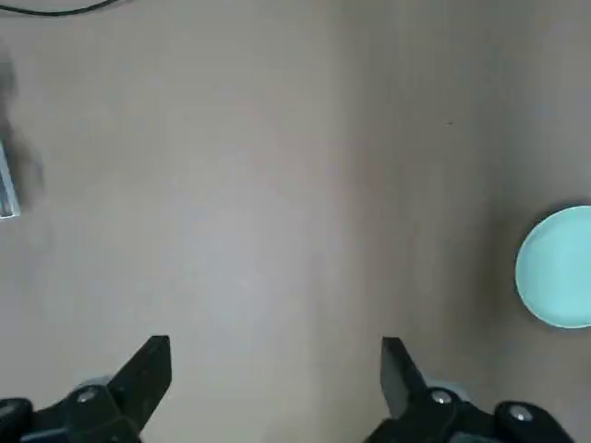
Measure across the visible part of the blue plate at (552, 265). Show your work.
Physical span ≈ 18.4 cm
Edge pixels: (553, 214), (553, 325)
Apparent span = 325 - 214 = 111 px
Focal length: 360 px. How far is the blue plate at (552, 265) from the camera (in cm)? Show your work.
Distance = focal length × physical span / apparent span = 360 × 18.4 / 111 = 59.7 cm
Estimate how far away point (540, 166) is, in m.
0.564
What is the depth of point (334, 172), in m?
0.573
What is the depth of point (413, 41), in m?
0.541
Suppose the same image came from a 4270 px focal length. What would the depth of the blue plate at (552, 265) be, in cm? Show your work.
Distance = focal length × physical span / apparent span = 4270 × 18.4 / 111 = 707.8 cm
